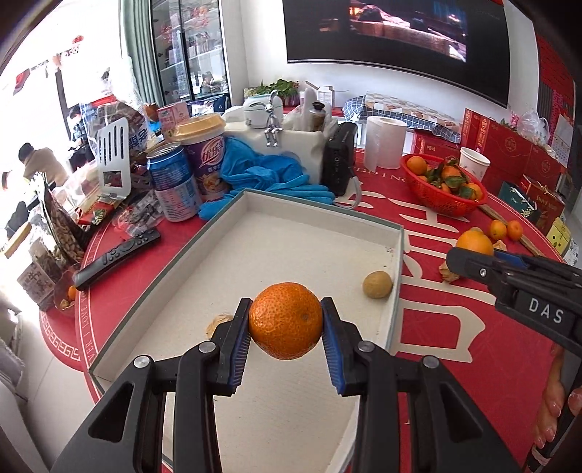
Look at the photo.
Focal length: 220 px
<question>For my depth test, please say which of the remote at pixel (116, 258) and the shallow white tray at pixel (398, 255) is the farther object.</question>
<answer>The remote</answer>
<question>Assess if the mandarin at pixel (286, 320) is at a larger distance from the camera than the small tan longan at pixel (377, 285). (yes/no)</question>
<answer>No</answer>
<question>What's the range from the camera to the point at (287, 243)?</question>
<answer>Roughly 254 millimetres</answer>
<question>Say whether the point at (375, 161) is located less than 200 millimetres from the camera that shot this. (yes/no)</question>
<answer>No</answer>
